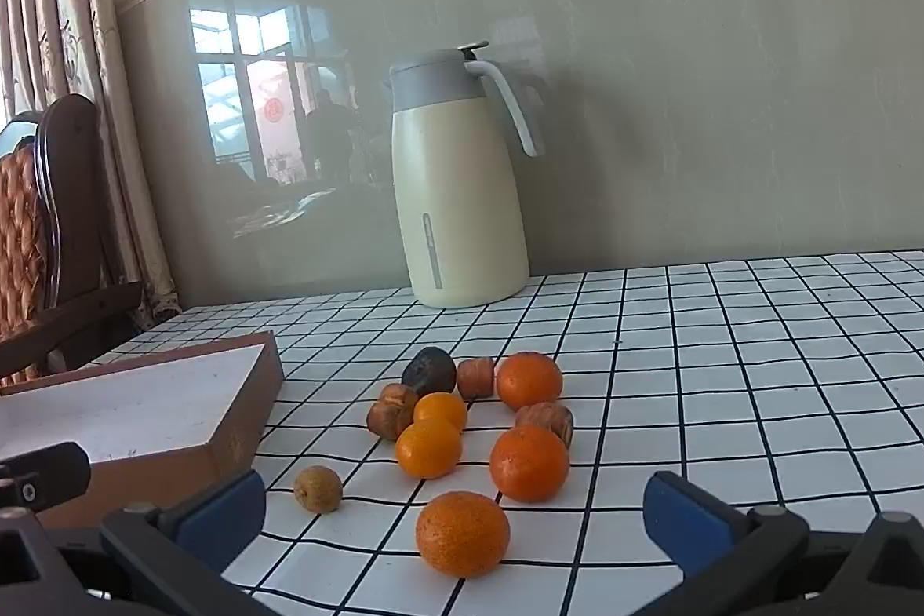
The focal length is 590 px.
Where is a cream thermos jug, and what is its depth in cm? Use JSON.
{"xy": [463, 241], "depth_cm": 59.7}
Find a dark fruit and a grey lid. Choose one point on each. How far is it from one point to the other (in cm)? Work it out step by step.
Dark fruit: at (433, 372), depth ≈ 40.1 cm
Grey lid: at (429, 78), depth ≈ 55.6 cm
Difference in the image plane ≈ 28.9 cm
Depth difference = 55.6 - 40.1 = 15.5 cm
Distance = √(difference in the image plane² + depth difference²) = √(28.9² + 15.5²) = 32.8 cm
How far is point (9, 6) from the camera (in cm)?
72.5
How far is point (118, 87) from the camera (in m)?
0.78
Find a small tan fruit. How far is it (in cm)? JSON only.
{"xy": [320, 489], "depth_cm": 29.6}
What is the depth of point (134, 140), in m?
0.82
